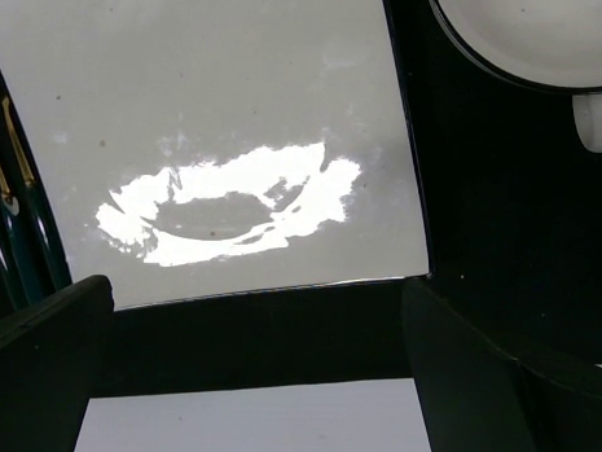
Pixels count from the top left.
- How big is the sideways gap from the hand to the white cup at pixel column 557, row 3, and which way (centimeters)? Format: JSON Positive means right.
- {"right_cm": 11.1}
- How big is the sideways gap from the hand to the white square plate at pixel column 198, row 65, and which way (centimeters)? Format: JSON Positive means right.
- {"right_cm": -3.2}
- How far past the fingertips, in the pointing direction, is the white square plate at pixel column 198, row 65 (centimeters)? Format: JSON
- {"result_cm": 13.9}
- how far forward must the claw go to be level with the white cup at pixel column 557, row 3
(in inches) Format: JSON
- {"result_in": 4.1}
